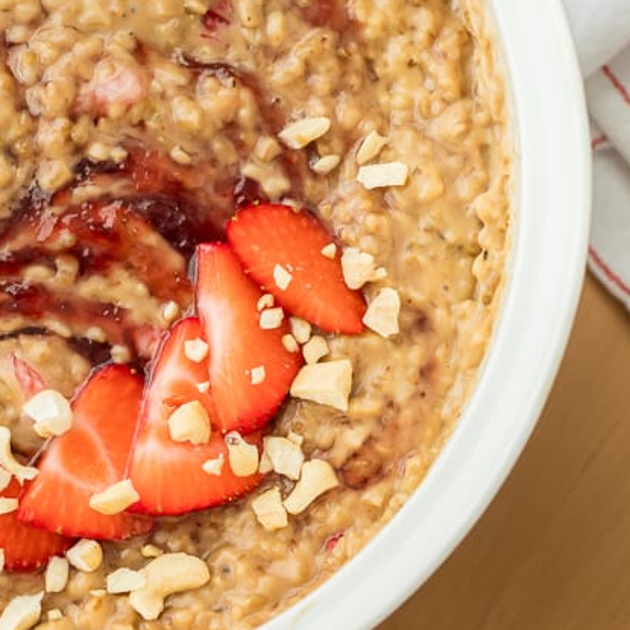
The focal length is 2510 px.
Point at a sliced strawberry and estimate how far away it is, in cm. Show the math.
Position in the image: (167, 457)
Edge pixels: (172, 325), (184, 510)
Apparent size = √((184 - 172)² + (510 - 325)²) = 185 px
Physical size ≈ 4.2 cm
Depth = focal length · physical size / apparent size = 2510 · 4.2 / 185 = 57.0 cm
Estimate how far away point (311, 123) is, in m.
0.563
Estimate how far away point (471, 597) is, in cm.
62.6
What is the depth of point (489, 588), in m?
0.627
